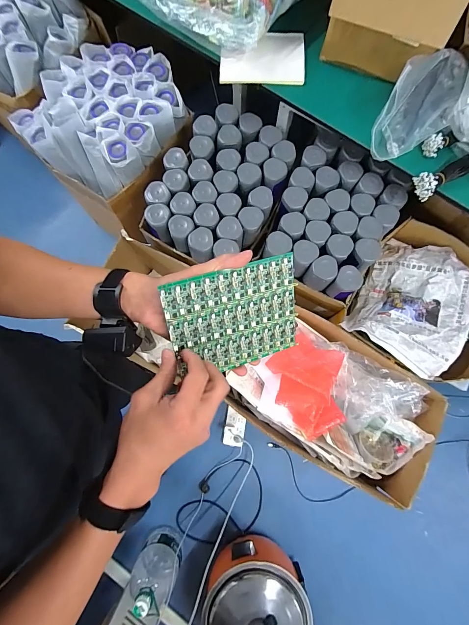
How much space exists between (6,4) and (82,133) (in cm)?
67.6

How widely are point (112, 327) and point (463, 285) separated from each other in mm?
1190

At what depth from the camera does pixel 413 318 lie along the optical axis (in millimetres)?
1020

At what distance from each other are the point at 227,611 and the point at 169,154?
65.65 inches

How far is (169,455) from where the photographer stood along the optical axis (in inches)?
11.75

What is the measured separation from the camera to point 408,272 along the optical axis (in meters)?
1.111

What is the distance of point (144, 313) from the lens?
0.362 m

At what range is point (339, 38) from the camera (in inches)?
34.29

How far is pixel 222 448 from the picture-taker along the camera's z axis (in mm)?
1414

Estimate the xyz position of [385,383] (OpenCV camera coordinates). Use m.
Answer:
(0.505, 0.236, 0.991)

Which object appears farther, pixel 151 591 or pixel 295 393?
pixel 151 591

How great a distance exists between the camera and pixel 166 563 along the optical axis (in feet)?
4.238

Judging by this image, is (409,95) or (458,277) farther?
(458,277)

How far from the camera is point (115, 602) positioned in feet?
4.224

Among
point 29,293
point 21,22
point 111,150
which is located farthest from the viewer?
point 21,22

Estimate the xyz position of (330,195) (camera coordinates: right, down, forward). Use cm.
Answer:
(32.7, -39.8, 100.6)

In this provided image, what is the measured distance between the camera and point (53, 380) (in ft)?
1.204

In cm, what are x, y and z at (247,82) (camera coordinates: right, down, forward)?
(4.1, -74.5, 96.2)

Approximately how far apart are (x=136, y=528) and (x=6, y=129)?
91.17 inches

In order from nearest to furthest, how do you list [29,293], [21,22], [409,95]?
[29,293] → [409,95] → [21,22]

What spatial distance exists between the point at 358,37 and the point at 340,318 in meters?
0.852

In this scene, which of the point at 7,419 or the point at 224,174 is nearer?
the point at 7,419

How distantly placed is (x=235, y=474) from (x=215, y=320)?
49.86 inches
